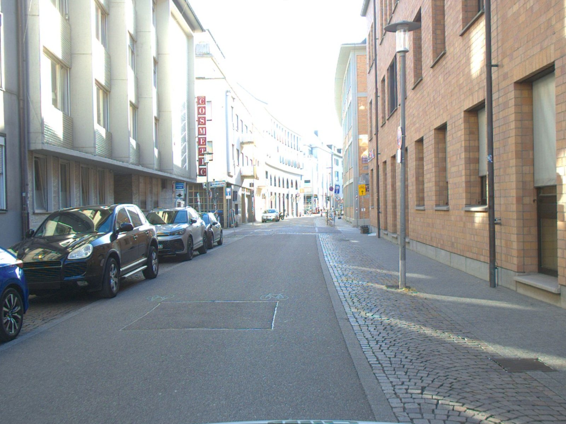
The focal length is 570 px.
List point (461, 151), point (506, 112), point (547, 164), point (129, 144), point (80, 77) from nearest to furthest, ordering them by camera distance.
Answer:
point (547, 164) < point (506, 112) < point (461, 151) < point (80, 77) < point (129, 144)

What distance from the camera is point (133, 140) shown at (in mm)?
22815

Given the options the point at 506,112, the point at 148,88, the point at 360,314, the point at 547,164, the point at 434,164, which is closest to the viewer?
the point at 360,314

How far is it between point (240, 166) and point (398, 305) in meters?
46.4

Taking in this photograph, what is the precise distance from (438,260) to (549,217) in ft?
19.3

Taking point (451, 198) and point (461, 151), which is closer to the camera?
point (461, 151)

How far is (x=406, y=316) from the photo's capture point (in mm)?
8248

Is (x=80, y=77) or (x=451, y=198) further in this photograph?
(x=80, y=77)

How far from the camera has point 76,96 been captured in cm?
1780

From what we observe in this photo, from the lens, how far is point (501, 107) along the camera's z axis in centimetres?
1062

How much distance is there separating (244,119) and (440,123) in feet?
150

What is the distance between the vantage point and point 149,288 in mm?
11492

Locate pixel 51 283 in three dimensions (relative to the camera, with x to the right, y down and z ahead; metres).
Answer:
(-3.89, 1.15, 9.60)

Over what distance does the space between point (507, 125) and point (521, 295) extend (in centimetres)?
293

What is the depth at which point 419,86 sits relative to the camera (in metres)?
18.0

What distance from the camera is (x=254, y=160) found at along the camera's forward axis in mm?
68886

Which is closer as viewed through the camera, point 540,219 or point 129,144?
point 540,219

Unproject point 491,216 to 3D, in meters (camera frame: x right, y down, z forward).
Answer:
(3.97, 0.07, 10.88)

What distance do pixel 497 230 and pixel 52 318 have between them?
7856 mm

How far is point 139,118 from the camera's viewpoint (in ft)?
81.9

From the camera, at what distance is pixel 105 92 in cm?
2104

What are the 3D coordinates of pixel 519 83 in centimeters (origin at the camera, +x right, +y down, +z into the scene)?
(407, -211, 983)

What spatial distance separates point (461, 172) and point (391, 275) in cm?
289
